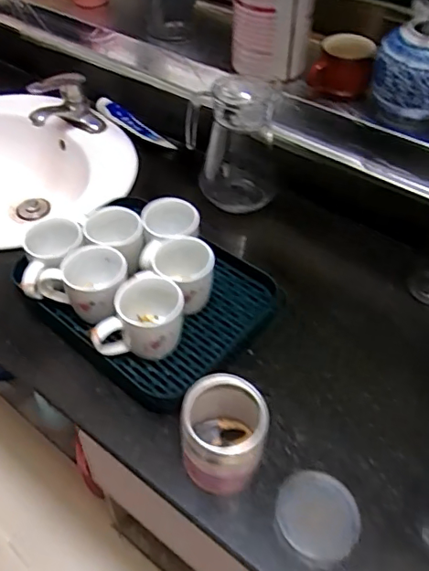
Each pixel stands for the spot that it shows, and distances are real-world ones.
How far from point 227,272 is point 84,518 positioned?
2.528 ft

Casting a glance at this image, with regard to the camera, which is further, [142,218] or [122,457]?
[142,218]

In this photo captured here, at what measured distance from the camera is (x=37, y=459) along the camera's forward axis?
1.26m

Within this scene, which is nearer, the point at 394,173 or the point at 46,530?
the point at 394,173

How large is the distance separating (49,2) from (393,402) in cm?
99.2

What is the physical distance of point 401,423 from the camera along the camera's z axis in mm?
626

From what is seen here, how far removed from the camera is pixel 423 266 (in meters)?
0.78

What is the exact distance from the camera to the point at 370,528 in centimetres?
54.5

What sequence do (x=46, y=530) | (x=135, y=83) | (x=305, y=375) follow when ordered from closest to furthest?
(x=305, y=375)
(x=135, y=83)
(x=46, y=530)

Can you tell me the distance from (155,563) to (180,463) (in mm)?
695

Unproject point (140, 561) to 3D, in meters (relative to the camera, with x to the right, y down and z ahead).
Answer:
(-0.163, 0.606, 1.142)

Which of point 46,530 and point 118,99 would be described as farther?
point 46,530

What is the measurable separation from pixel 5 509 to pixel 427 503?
969 millimetres

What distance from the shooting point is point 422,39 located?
667mm

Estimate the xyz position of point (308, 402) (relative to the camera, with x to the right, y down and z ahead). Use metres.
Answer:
(0.117, 0.145, 0.644)

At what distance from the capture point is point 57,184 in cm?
103.9

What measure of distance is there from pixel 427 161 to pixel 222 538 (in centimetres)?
55.9

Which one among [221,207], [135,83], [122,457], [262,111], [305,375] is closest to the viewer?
[122,457]

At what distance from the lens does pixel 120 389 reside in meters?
0.64

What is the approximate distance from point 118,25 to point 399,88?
60.3 centimetres

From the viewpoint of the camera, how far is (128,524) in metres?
1.18

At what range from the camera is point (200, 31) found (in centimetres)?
92.3

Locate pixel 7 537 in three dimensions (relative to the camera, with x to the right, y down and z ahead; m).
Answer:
(-0.455, 0.554, 1.133)
